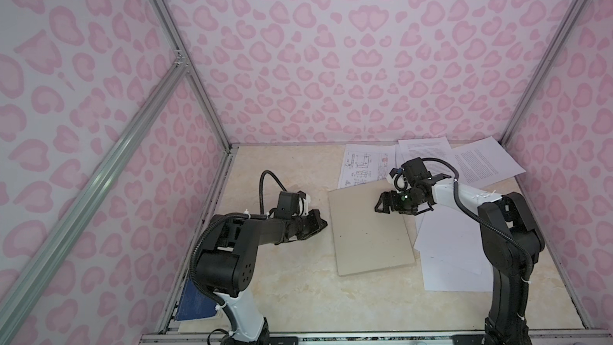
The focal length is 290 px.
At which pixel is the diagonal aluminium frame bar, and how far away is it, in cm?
(55, 239), 53.3 cm
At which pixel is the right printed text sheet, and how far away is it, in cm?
(484, 162), 117.0 cm
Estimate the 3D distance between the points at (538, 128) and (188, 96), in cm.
125.4
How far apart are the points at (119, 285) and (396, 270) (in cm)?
72.9
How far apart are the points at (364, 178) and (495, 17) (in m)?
0.670
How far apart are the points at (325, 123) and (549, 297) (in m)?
0.944
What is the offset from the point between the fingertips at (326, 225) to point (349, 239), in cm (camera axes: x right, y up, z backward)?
7.8, -3.4, 5.7
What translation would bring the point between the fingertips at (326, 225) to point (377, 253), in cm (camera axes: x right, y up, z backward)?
16.8, -7.5, 6.9
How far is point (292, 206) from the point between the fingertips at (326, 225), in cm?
20.1
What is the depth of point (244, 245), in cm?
51.3
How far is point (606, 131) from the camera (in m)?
0.778
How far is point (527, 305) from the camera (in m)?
0.822
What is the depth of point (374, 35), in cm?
93.4
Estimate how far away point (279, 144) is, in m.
1.252
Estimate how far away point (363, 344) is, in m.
0.766
